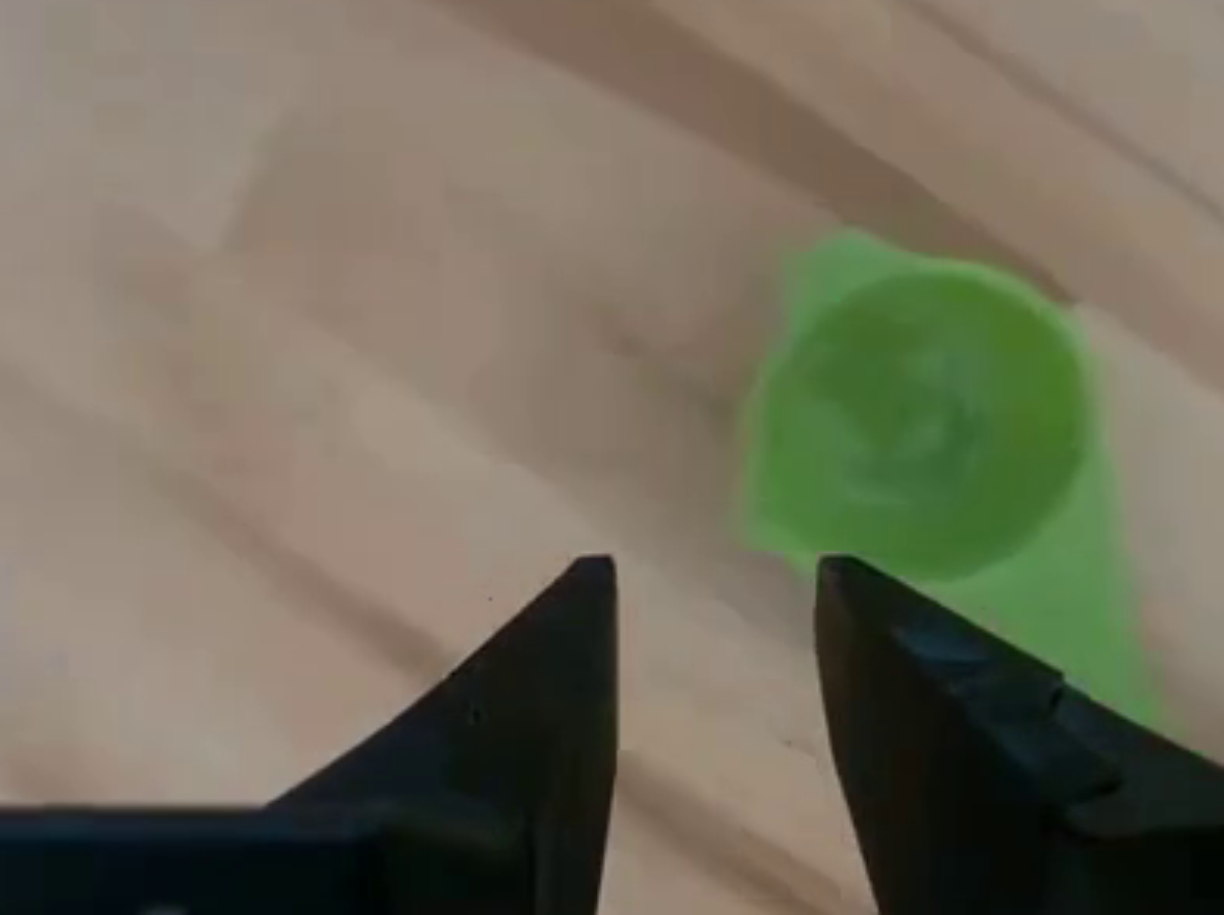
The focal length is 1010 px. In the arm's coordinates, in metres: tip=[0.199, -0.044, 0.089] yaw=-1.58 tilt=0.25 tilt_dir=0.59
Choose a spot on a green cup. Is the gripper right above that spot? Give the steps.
Green cup: at (929, 465)
Where the gripper would land: (759, 434)
Error right in the image ≈ 0.035 m
Error up in the image ≈ -0.006 m
Image right, in the arm's axes = (cos(yaw), sin(yaw)) = (cos(-1.58), sin(-1.58)) = (-0.009, -1.000)
Image up, in the arm's axes = (-sin(yaw), cos(yaw)) = (1.000, -0.009)
Move = error right * image right + error up * image up = 0.035 * (-0.009, -1.000) + (-0.006) * (1.000, -0.009) = (-0.006, -0.035) m
New position = tip + move = (0.199, -0.044) + (-0.006, -0.035) = (0.193, -0.079) m
Distance to move = sqrt((-0.006)^2 + (-0.035)^2) = 0.036 m
Lined up (within 0.02 m)? 0.036 >= 0.02, so no
